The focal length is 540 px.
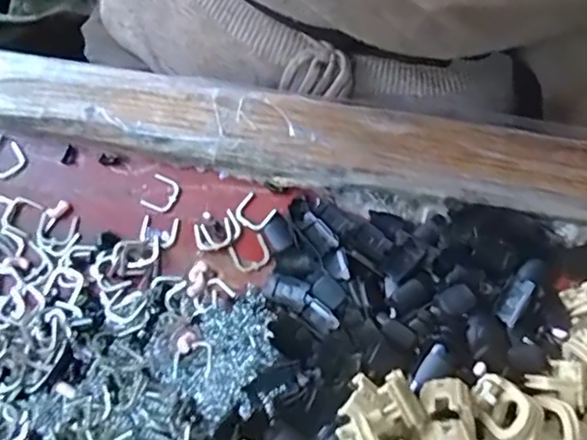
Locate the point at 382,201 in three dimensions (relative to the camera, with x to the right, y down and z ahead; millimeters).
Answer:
(48, -10, 289)

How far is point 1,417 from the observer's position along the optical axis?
0.262 metres

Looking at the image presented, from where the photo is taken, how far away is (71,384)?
10.22 inches

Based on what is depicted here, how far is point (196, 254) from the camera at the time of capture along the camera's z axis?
288mm

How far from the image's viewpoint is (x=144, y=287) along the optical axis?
0.284 meters

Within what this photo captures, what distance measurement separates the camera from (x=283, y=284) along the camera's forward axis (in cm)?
28.0

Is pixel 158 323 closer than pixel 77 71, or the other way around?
pixel 158 323

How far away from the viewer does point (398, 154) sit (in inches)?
11.23

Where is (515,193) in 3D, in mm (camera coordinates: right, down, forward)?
(114, -14, 276)

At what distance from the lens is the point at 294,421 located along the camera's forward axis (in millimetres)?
245

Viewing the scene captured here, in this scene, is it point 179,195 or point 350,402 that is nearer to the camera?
point 350,402

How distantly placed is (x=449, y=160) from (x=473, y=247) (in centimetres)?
4.7

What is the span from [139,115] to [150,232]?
6.4cm

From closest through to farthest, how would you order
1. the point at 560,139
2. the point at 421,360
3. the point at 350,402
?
the point at 350,402 < the point at 421,360 < the point at 560,139

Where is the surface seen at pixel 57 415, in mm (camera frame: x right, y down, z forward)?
(-110, 91, 260)

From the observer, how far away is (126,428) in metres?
0.251

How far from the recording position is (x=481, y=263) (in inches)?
10.77

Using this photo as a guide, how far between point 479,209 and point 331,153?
83 mm

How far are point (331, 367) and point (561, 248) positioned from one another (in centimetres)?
13.5

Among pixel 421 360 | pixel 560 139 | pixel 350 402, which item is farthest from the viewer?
pixel 560 139

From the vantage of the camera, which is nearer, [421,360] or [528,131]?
[421,360]

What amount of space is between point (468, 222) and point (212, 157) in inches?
5.47

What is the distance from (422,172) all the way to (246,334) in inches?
4.81
